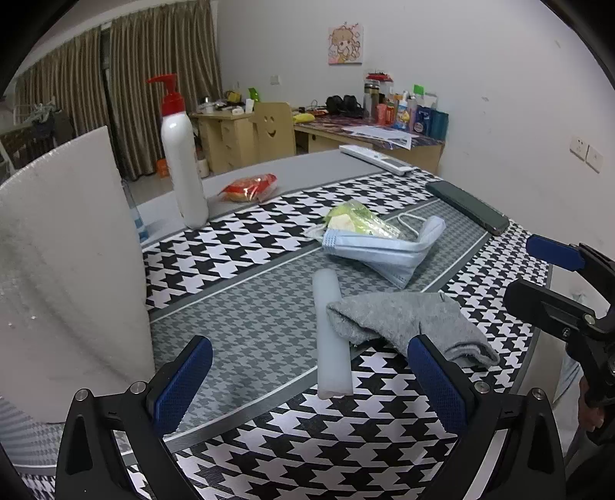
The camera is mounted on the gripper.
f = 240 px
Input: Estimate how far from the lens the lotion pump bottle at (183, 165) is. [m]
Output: 0.217m
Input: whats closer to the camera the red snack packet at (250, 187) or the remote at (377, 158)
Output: the red snack packet
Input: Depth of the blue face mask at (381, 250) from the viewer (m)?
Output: 0.190m
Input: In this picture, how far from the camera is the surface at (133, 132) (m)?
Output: 2.167m
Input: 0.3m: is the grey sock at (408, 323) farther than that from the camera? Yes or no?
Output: no
